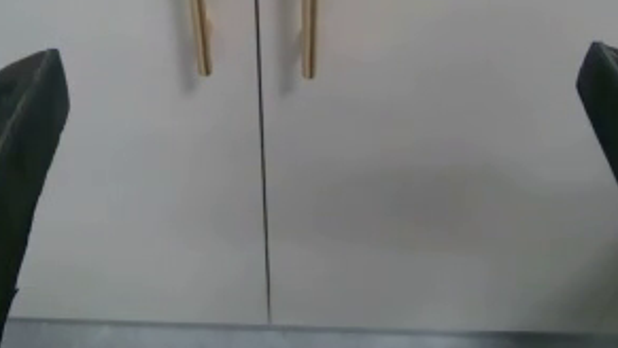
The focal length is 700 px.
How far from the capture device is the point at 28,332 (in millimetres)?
965

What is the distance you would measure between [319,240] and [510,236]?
0.191m

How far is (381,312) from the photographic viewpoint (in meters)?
0.840

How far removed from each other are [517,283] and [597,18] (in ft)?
1.197

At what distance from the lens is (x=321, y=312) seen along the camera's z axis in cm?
84.2

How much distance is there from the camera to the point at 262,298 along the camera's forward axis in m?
0.819

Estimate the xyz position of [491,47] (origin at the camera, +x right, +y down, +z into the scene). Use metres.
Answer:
(0.137, -0.096, 0.528)

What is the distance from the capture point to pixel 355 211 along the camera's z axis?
0.688 m

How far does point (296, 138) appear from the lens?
0.610 m

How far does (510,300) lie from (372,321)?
0.160 meters

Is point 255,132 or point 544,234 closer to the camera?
point 255,132

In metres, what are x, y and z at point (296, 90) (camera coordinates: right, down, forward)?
(-0.012, -0.069, 0.564)

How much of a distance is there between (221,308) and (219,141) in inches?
11.56

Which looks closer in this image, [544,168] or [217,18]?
[217,18]

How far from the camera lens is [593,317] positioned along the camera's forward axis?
843 mm

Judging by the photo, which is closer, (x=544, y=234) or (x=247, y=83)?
(x=247, y=83)

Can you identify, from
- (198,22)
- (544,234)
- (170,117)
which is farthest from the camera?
(544,234)

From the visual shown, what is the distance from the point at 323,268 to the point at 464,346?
315mm

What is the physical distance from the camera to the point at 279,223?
706 mm

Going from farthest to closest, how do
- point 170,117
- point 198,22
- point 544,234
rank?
1. point 544,234
2. point 170,117
3. point 198,22

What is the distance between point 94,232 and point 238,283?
0.170 metres

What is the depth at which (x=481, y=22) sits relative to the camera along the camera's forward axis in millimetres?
510

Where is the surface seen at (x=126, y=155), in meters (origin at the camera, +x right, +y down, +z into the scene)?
(-0.168, -0.017, 0.632)
